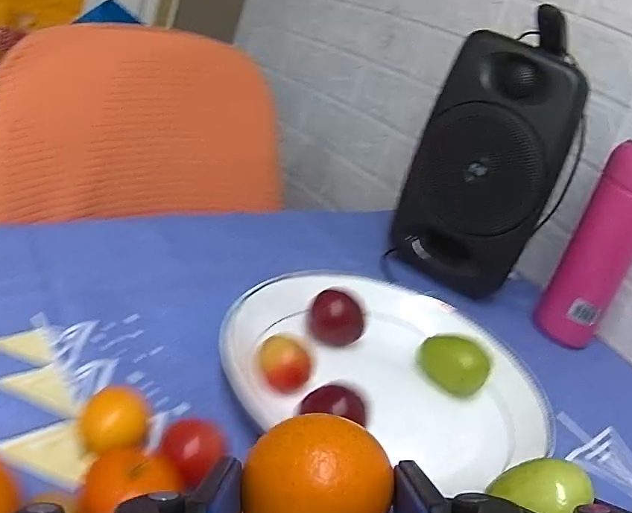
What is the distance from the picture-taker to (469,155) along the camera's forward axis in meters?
0.464

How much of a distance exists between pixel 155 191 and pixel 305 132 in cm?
36.9

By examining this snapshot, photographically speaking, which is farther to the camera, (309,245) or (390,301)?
(309,245)

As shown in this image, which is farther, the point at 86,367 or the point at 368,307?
the point at 368,307

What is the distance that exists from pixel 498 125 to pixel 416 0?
35.3cm

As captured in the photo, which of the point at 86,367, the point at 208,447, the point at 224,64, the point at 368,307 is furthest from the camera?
the point at 224,64

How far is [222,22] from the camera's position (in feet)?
3.363

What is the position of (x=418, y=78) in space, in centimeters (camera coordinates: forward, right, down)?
(71.3, 13.5, -24.2)

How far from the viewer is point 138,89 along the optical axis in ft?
1.815

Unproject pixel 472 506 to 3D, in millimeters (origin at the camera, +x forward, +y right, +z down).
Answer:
(103, 33, 51)

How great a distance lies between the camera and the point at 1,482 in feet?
0.552

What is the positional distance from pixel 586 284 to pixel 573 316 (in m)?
0.032

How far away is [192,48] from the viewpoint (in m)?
0.587

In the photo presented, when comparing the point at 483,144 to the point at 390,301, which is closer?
the point at 390,301

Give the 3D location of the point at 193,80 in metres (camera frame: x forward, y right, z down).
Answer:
(0.592, -0.135, -0.200)

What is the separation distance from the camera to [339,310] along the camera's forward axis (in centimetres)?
34.5

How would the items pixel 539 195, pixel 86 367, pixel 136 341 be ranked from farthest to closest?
pixel 539 195
pixel 136 341
pixel 86 367

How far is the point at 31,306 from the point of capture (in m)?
0.318

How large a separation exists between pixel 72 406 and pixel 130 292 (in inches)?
4.74

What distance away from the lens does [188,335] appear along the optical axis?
1.114 ft

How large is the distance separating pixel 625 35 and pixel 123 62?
522 millimetres

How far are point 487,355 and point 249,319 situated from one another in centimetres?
15.2

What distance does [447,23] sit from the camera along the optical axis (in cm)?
66.7
